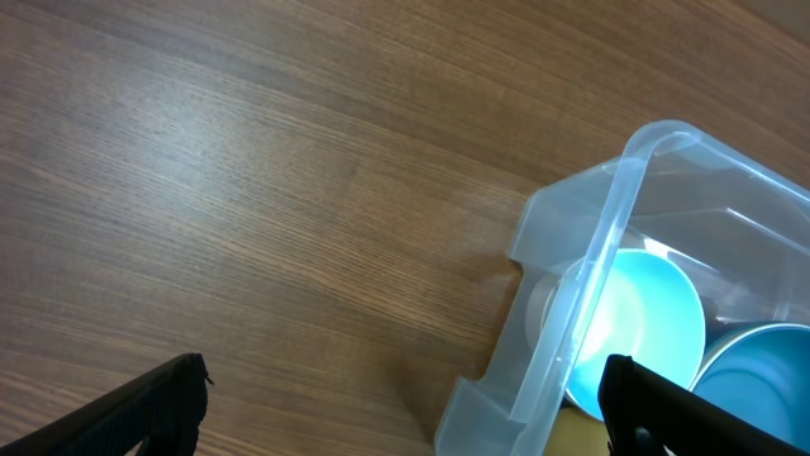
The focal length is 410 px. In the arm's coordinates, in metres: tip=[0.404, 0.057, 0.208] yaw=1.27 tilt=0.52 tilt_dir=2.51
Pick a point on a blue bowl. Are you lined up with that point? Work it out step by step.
Blue bowl: pixel (752, 380)
Going straight down, the gripper lands at: (351, 282)
Offset right in the image ≈ 0.339 m
Offset up in the image ≈ -0.082 m
Image right, in the arm's axes = (cos(yaw), sin(yaw)) = (cos(1.27), sin(1.27)) = (0.296, 0.955)
Image up, in the arm's axes = (-sin(yaw), cos(yaw)) = (-0.955, 0.296)
Move = offset right × image right + offset up × image up = 0.339 × (0.296, 0.955) + (-0.082) × (-0.955, 0.296) = (0.179, 0.299) m
Goal = tip + move = (0.404, 0.057) + (0.179, 0.299) = (0.583, 0.356) m
Distance to move = √(0.179² + 0.299²) = 0.348 m
Lined up (within 0.02 m)? 0.348 ≥ 0.02, so no
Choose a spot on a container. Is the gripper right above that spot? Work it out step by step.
Container: pixel (681, 200)
Going straight down, the gripper lands at: (351, 282)
Offset right in the image ≈ 0.217 m
Offset up in the image ≈ 0.062 m
Image right, in the arm's axes = (cos(yaw), sin(yaw)) = (cos(1.27), sin(1.27)) = (0.296, 0.955)
Image up, in the arm's axes = (-sin(yaw), cos(yaw)) = (-0.955, 0.296)
Move = offset right × image right + offset up × image up = 0.217 × (0.296, 0.955) + 0.062 × (-0.955, 0.296) = (0.005, 0.226) m
Goal = tip + move = (0.404, 0.057) + (0.005, 0.226) = (0.409, 0.283) m
Distance to move = √(0.005² + 0.226²) = 0.226 m
Lined up (within 0.02 m)? 0.226 ≥ 0.02, so no
